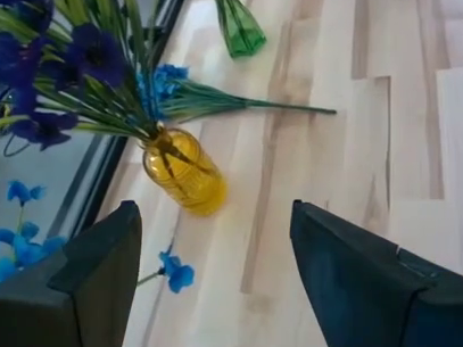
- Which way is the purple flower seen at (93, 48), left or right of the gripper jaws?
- left
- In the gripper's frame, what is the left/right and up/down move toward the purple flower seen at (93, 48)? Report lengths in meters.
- 0.059m left and 0.040m up
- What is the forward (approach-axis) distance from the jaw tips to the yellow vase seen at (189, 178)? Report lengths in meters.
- around 0.261m
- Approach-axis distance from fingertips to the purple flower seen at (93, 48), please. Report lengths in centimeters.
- around 11.0cm
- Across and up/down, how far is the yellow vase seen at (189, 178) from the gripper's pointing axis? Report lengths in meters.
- 0.006m left and 0.103m down
